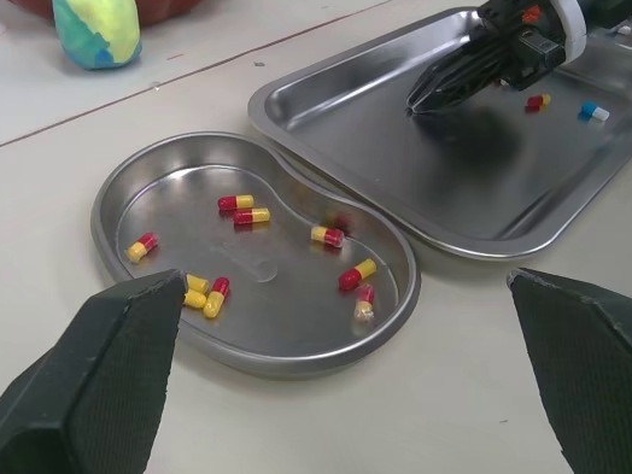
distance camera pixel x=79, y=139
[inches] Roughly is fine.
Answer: I'd estimate 12 inches.
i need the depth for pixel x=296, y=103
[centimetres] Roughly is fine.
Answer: About 34 centimetres.
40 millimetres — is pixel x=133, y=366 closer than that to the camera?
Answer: no
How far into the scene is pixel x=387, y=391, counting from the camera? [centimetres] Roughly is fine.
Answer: Around 19 centimetres.
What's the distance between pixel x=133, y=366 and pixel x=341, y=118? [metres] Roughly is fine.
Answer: Approximately 0.30 metres.
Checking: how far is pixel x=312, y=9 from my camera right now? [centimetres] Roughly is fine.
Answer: Around 50 centimetres.
